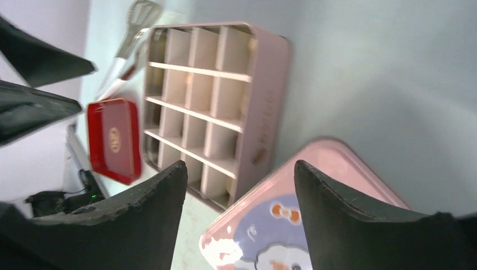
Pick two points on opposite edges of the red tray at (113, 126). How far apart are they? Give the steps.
True size ~ 17.5 cm
Edge pixels: (111, 99), (117, 180)
Size in pixels = sqrt((117 - 111)**2 + (180 - 99)**2) = 81 px
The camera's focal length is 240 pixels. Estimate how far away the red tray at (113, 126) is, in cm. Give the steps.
Distance from the camera = focal length * true size / size in pixels = 240 * 17.5 / 81 = 51.9 cm
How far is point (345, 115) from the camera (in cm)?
20.9
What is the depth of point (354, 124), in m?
0.205
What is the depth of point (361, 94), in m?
0.199
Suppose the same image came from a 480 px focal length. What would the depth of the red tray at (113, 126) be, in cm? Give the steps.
Distance from the camera = focal length * true size / size in pixels = 480 * 17.5 / 81 = 103.7 cm
